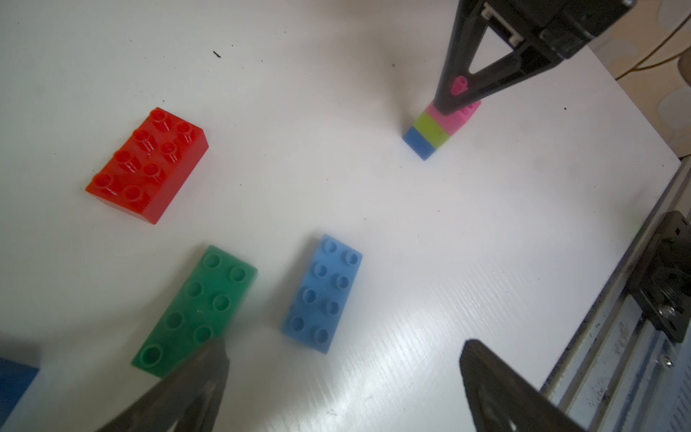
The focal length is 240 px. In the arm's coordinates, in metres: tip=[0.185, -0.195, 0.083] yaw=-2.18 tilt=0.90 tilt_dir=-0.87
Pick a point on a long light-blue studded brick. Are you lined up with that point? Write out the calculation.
Long light-blue studded brick: at (323, 294)
Spot straight below the gripper: (317, 342)
Gap right in the picture ≈ 0.004 m
Gap up in the picture ≈ 0.026 m
Picture right, in the arm's axes = (cos(yaw), sin(yaw)) = (cos(-2.18), sin(-2.18)) = (-0.572, -0.820)
Picture up, in the arm's axes = (-sin(yaw), cos(yaw)) = (0.820, -0.572)
Move = gap right × picture right + gap up × picture up = 0.004 × (-0.572, -0.820) + 0.026 × (0.820, -0.572) = (0.019, -0.018) m
Goal = tip + move = (0.185, -0.195) + (0.019, -0.018) = (0.204, -0.213) m
Length of the move = √(0.019² + (-0.018)²) = 0.026 m
Lined up (within 0.02 m)? 0.026 ≥ 0.02, so no
